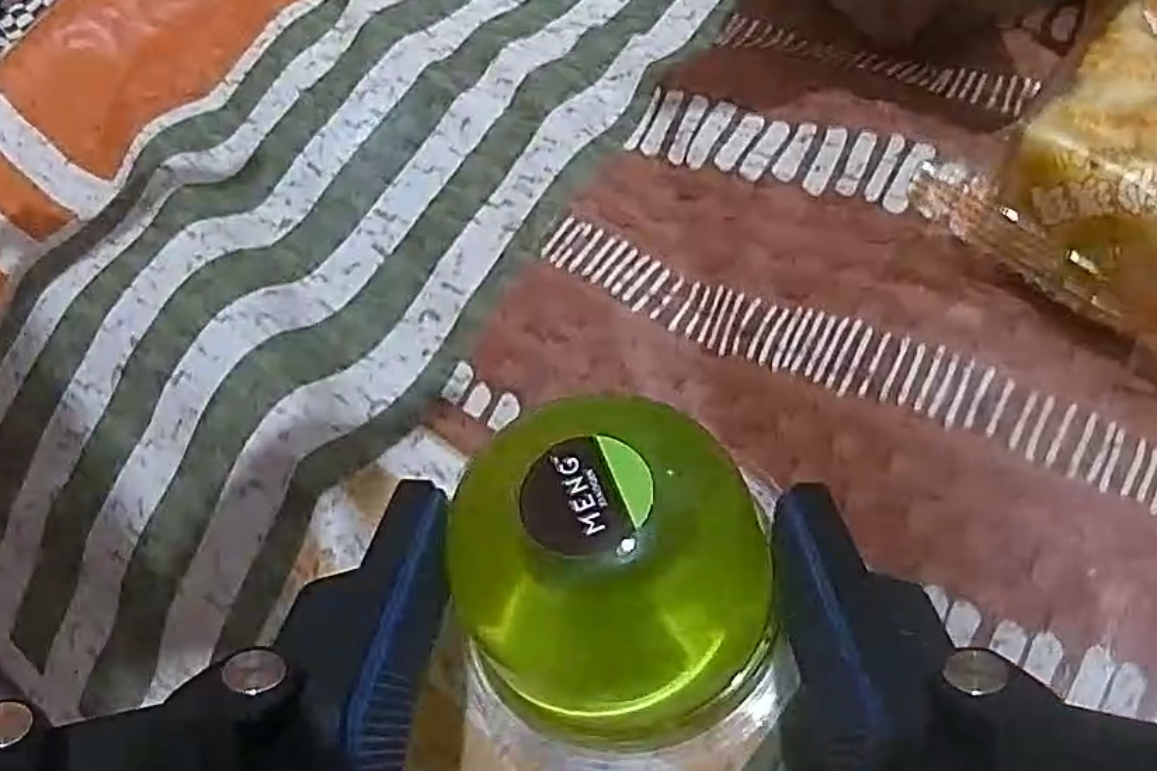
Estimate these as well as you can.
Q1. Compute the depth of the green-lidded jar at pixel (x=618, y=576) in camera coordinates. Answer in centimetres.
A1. roughly 9.5 centimetres

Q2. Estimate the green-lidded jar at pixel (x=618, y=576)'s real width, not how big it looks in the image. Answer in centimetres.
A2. roughly 4.0 centimetres

